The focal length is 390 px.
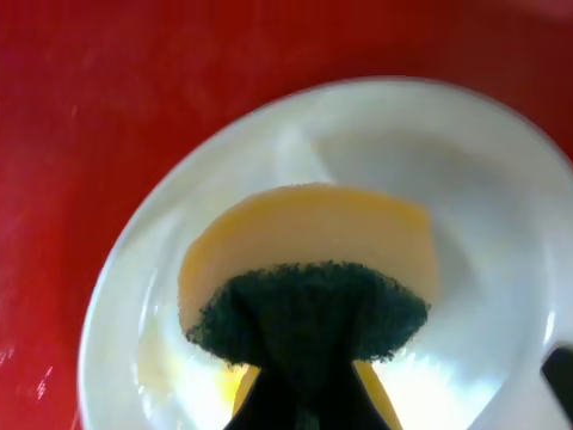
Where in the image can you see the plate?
(501,204)

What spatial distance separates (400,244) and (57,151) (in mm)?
118

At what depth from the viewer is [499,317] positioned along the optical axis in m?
0.155

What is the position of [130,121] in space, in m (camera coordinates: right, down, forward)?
(-0.049, -0.029, 0.125)

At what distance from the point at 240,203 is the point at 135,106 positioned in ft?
0.145

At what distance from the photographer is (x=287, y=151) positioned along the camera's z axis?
127 mm

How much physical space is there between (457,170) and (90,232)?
127mm

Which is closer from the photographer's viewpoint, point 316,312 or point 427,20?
point 316,312

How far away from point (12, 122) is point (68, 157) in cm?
1.7

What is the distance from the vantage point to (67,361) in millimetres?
137

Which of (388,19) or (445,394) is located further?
(445,394)

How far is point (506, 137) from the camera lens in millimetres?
136

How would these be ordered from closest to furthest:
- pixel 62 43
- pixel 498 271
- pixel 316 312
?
pixel 316 312 < pixel 62 43 < pixel 498 271

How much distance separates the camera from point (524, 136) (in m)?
0.138

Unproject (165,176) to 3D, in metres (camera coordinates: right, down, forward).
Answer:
(-0.039, -0.013, 0.129)

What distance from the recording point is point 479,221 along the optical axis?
143 mm

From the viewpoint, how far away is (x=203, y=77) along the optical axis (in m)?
0.125

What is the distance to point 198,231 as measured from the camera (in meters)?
0.128
